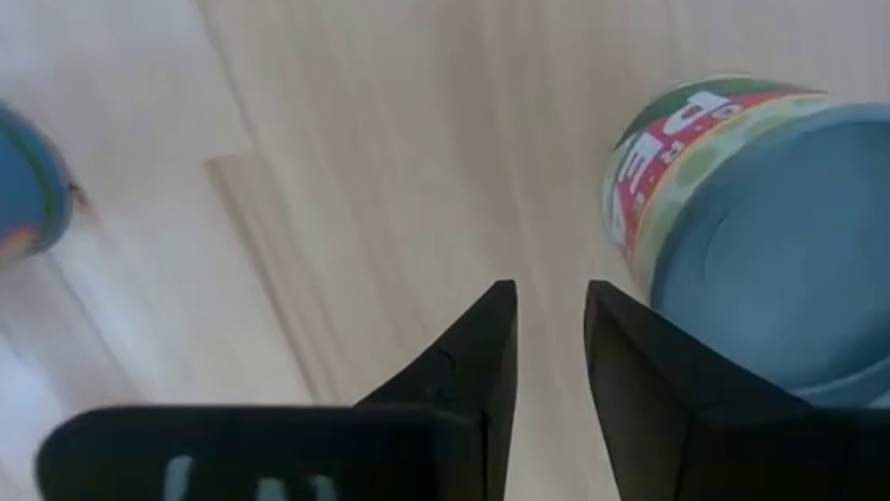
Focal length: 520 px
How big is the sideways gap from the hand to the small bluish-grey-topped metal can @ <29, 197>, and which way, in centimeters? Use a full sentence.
I need to move sideways to line up with the small bluish-grey-topped metal can @ <29, 197>, and the move is 16.8 cm to the left.
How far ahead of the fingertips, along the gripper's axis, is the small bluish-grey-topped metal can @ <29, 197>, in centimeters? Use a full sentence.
In the pointing direction, the distance still to close between the jaws and the small bluish-grey-topped metal can @ <29, 197> is 6.8 cm.
